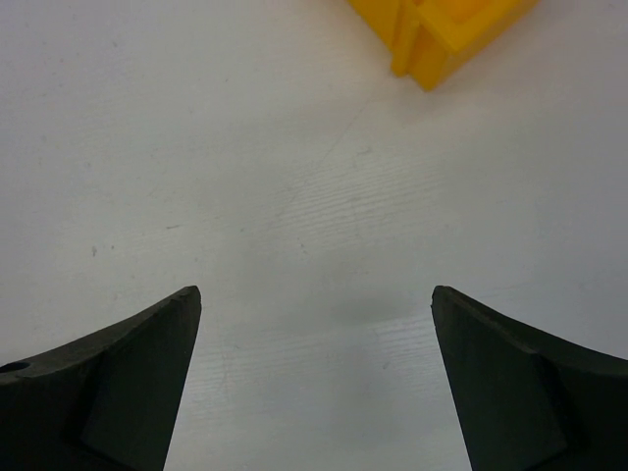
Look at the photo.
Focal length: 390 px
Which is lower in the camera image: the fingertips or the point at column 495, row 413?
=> the point at column 495, row 413
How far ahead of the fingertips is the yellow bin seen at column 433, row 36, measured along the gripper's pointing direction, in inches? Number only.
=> 5.1
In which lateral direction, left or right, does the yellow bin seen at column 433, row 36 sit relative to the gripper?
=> right
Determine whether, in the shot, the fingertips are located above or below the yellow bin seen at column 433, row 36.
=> below
